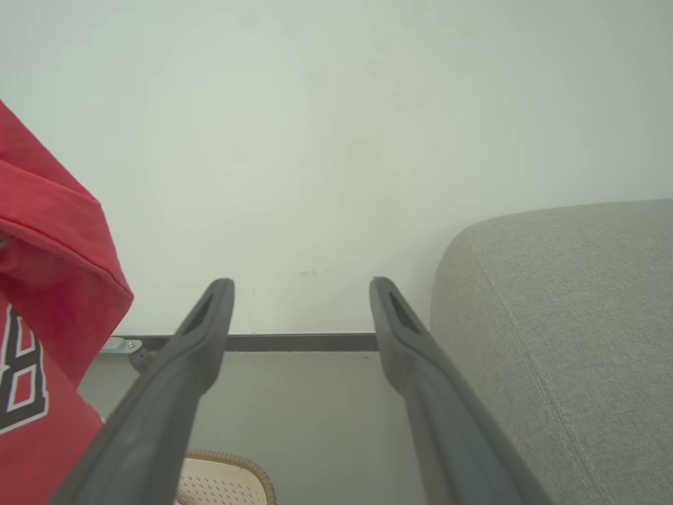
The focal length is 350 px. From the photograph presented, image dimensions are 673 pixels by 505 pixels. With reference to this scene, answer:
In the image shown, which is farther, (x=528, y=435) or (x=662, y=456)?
(x=528, y=435)

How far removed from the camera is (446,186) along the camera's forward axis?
573 millimetres

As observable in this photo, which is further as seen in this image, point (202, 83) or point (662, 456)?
point (202, 83)

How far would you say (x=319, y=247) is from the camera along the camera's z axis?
65.6 centimetres

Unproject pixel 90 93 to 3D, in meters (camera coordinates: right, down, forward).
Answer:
(-0.422, -0.275, 0.568)

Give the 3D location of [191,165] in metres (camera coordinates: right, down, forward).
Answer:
(-0.259, -0.156, 0.608)

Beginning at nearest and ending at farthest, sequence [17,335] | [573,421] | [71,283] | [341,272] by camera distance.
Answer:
[17,335] < [71,283] < [573,421] < [341,272]

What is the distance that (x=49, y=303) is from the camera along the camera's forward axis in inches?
6.79

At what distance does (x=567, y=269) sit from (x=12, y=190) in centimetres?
43.0

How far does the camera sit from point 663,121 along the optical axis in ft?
1.604

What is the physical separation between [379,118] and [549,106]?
0.237m

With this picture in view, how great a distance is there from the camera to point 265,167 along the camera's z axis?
59.5 centimetres

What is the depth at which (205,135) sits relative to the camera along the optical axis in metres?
0.581

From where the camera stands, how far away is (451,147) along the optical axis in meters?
0.545

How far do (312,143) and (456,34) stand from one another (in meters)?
0.246

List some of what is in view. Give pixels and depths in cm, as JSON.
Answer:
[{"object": "basket", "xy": [231, 484], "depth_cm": 42.2}]

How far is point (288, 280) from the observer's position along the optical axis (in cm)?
69.8

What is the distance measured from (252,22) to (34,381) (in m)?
0.525
